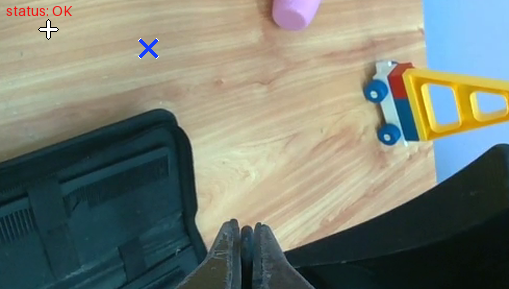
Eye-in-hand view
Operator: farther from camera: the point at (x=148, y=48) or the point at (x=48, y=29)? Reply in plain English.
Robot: I think the point at (x=148, y=48).
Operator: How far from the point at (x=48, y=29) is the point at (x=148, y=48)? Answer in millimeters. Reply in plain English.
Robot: roughly 76 mm
